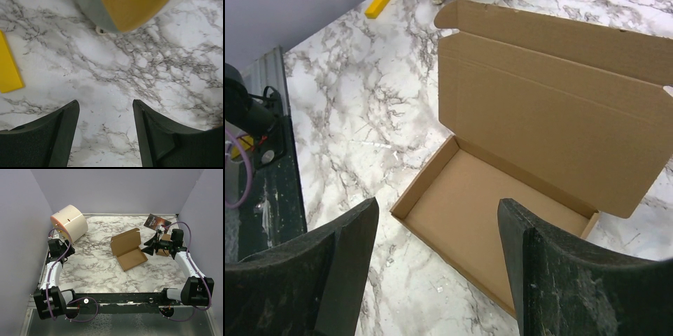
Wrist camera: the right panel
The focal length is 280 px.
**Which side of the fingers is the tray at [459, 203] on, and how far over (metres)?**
The left/right displacement of the tray at [459, 203] relative to the tool tip is 0.021 m right.

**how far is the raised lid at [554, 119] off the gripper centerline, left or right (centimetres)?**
The TCP must translate sideways to align with the raised lid at [554, 119], by 10.6 cm right.

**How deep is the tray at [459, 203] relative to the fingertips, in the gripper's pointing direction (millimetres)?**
In the pointing direction, the distance still to close between the jaws and the tray at [459, 203] is 113 mm.

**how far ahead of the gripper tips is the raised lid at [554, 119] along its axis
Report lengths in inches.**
The gripper's remaining advance to be level with the raised lid at [554, 119] is 4.6 in.

